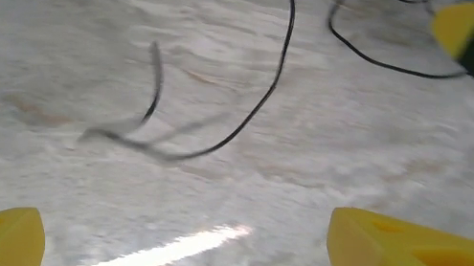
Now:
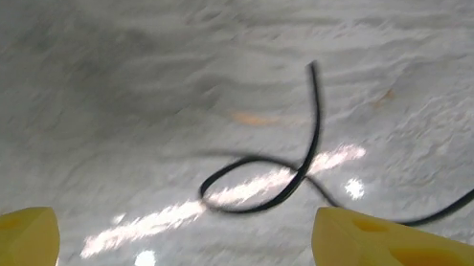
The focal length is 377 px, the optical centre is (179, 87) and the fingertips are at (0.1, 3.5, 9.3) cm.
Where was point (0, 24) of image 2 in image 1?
out of view
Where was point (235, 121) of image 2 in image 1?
[192, 78]
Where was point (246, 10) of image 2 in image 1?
[204, 13]
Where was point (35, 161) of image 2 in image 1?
[62, 76]
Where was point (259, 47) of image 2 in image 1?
[208, 36]
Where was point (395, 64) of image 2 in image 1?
[283, 65]
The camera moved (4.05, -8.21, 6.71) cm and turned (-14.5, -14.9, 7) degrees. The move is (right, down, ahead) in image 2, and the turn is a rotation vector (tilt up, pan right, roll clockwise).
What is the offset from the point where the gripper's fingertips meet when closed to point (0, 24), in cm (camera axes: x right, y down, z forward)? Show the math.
Same point in image 1: out of view, so can't triangulate
Depth by eye ≈ 13.3 cm
Right of the camera = (x − centre x) × depth ÷ focal length = (0 − 179) × 13.3 ÷ 377 = -6.3 cm
Down from the camera = (y − centre y) × depth ÷ focal length = (24 − 87) × 13.3 ÷ 377 = -2.2 cm
From the fingertips = (right, down, depth) − fingertips = (-6.3, -2.2, 13.3) − (0.1, 3.5, 9.3) = (-6.4, -5.7, 4.0) cm
Between the fingers? no
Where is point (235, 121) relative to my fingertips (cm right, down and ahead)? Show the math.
Same point in image 1: (192, 78)
Lens distortion: small
Without the rotation = (192, 78) rotated by (14.5, 14.9, -7) degrees = (289, -31)
Shift in y = -31 − 121 = -152 px
Pixels from centre = -31 − 87 = -118 px
Depth = (focal length × move down − pixels from centre × move ahead) ÷ shift = (377 × (-8.21) − (-118) × 6.71) ÷ (-152) = (-3095.17 − (-791.78)) ÷ (-152) = -2303.39 ÷ (-152) = 15.2 cm
Right of the camera = (x − centre x) × depth ÷ focal length = (235 − 179) × 15.2 ÷ 377 = 2.3 cm
Down from the camera = (y − centre y) × depth ÷ focal length = (121 − 87) × 15.2 ÷ 377 = 1.4 cm
From the fingertips = (right, down, depth) − fingertips = (2.3, 1.4, 15.2) − (0.1, 3.5, 9.3) = (2.2, -2.1, 5.9) cm
Between the fingers? no
